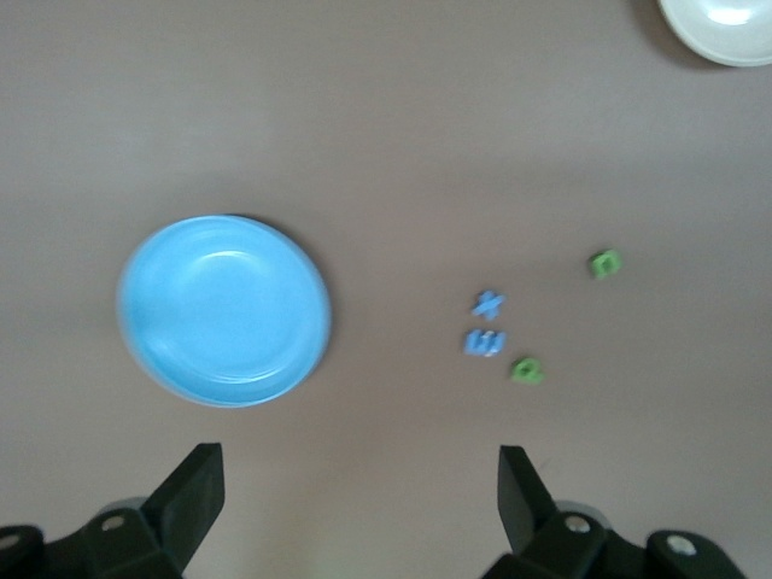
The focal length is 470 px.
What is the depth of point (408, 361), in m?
0.509
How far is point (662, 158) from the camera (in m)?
0.461
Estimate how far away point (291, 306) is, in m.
0.478
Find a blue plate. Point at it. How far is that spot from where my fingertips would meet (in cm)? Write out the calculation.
Where the fingertips would meet: pixel (360, 471), depth ~ 16.4 cm
Blue plate: pixel (223, 302), depth ~ 47.4 cm
Ahead = object depth - fingertip depth = 47.4 - 16.4 = 31.0 cm
Right of the fingertips ~ -15.8 cm
Down from the fingertips ~ -5.5 cm
Straight-line distance = sqrt(ahead**2 + right**2 + down**2) = sqrt(31.0**2 + (-15.8)**2 + (-5.5)**2) = 35.2 cm
